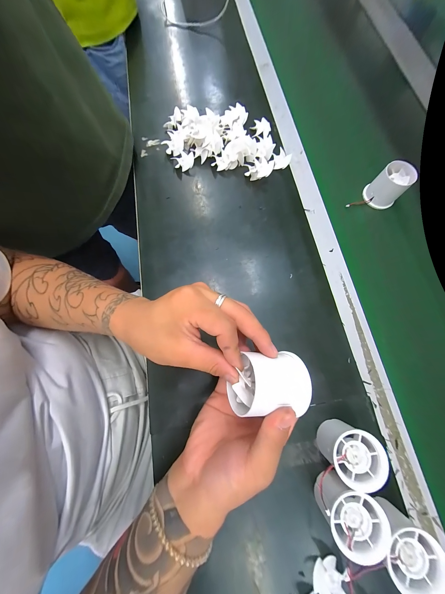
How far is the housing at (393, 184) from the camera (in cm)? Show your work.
Edges: (368, 205), (411, 164)
Physical span ≈ 10.2 cm
Apparent span = √((411 − 368)² + (205 − 164)²) = 59 px
Focal length ≈ 200 px
Distance from the camera = focal length × physical span ÷ apparent span = 200 × 10.2 ÷ 59 = 34.6 cm
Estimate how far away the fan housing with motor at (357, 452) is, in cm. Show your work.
Edges: (327, 419), (380, 489)
Physical span ≈ 10.4 cm
Apparent span = √((380 − 327)² + (489 − 419)²) = 88 px
Distance from the camera = focal length × physical span ÷ apparent span = 200 × 10.4 ÷ 88 = 23.6 cm
